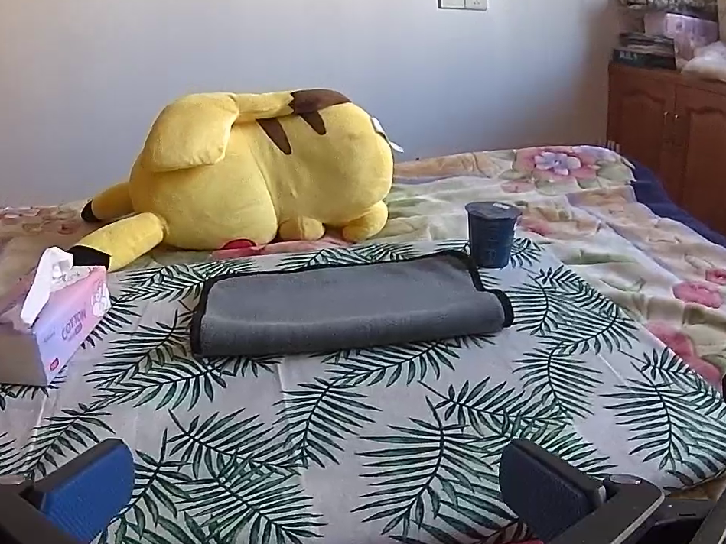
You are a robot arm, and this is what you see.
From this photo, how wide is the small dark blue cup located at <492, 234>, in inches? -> 2.1 in
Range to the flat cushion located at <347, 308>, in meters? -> 0.528 m
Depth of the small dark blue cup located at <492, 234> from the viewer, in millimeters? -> 622 mm
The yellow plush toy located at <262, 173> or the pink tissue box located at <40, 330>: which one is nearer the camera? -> the pink tissue box
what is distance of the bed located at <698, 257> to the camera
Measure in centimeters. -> 69.2 cm
